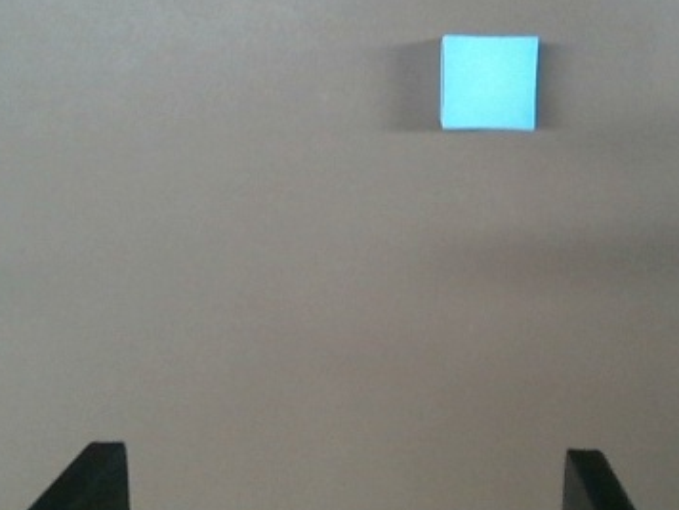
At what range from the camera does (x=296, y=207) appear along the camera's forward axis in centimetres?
56.2

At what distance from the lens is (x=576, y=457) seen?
14.9cm

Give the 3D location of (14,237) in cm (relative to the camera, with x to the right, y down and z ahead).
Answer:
(-25.0, -1.4, 58.9)

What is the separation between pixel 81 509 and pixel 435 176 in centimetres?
44.1

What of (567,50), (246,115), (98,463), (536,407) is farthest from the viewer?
(536,407)

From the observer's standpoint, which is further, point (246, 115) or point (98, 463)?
point (246, 115)

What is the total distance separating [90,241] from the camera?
1.914ft

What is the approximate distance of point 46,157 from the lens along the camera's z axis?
57.0 centimetres

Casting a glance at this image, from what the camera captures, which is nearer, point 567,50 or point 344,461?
point 567,50

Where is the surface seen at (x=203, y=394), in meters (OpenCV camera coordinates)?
(-0.108, 0.110, 0.607)

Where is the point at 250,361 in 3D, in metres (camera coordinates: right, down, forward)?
(-0.069, 0.084, 0.596)

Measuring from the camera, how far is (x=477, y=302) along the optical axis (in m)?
0.567

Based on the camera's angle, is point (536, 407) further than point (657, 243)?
Yes

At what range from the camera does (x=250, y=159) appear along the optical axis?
55.6 cm

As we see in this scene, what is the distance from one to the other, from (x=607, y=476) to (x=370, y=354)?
0.451 m

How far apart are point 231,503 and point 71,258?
0.237m

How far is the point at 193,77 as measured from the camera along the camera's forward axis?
54.5 centimetres

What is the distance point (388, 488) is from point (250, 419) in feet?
0.410

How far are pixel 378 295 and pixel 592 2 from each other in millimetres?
266

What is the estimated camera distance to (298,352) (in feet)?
1.937

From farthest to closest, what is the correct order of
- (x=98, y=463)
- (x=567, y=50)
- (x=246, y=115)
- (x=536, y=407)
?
(x=536, y=407) → (x=246, y=115) → (x=567, y=50) → (x=98, y=463)

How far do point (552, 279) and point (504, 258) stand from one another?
4.0 centimetres

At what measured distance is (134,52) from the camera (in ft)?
1.786
